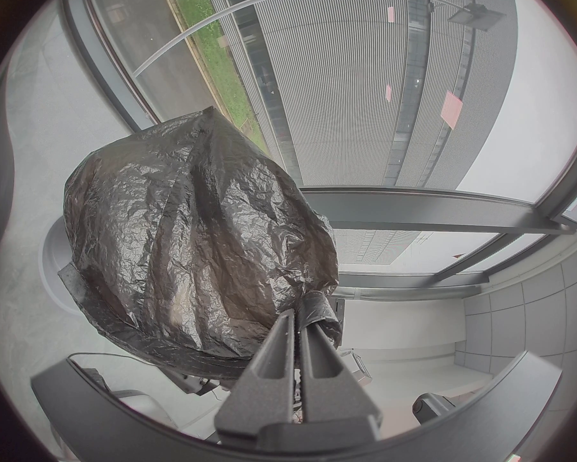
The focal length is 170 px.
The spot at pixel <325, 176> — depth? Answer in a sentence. The distance between the lens and the spot at pixel <325, 176> is 64.3 centimetres.
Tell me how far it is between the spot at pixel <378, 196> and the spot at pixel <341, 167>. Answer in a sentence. The 3D distance between the spot at pixel <378, 196> and the spot at pixel <341, 167> comes to 20.3 centimetres.
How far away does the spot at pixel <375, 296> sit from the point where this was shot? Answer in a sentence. The distance between the lens and the spot at pixel <375, 296> is 193.8 centimetres.
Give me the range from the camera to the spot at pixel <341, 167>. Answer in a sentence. The spot at pixel <341, 167> is at a depth of 58.5 centimetres.
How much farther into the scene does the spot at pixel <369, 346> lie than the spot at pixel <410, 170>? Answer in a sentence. From the viewpoint, the spot at pixel <369, 346> is farther than the spot at pixel <410, 170> by approximately 128.5 centimetres.
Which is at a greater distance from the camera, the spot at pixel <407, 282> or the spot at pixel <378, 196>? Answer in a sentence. Checking the spot at pixel <407, 282> against the spot at pixel <378, 196>, the farther from the camera turns out to be the spot at pixel <407, 282>.
